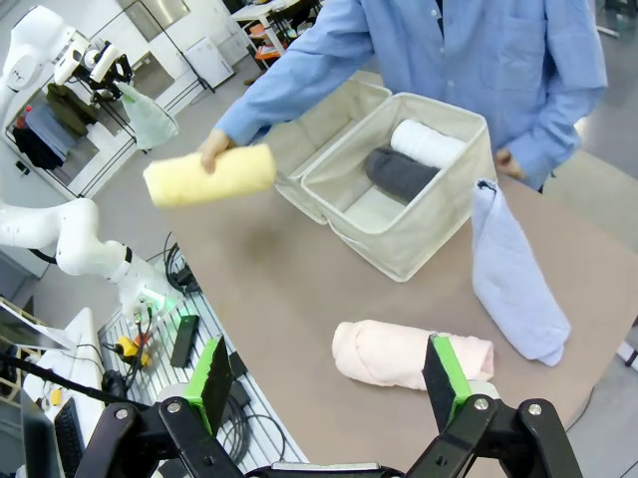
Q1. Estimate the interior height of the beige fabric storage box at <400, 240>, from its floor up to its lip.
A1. 14 cm

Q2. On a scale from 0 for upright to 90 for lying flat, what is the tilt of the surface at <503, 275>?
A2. 24 degrees

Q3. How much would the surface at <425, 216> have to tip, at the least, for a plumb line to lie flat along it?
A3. 2 degrees

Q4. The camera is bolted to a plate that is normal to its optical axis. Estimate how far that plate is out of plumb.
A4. 47 degrees

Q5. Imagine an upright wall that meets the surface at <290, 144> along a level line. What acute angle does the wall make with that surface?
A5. 2 degrees

